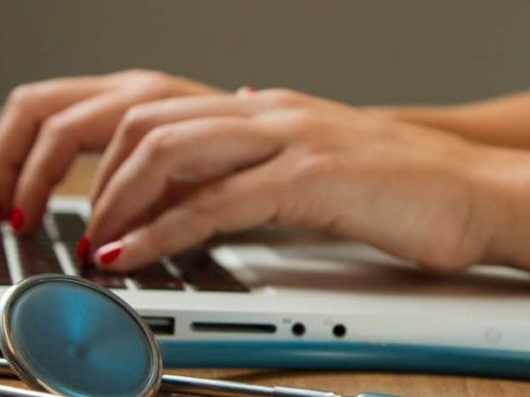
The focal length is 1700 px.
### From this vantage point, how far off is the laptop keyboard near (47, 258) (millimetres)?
523 mm

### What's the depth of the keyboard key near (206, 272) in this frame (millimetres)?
500 mm

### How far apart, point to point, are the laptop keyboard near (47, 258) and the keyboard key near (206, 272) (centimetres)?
5.4 cm

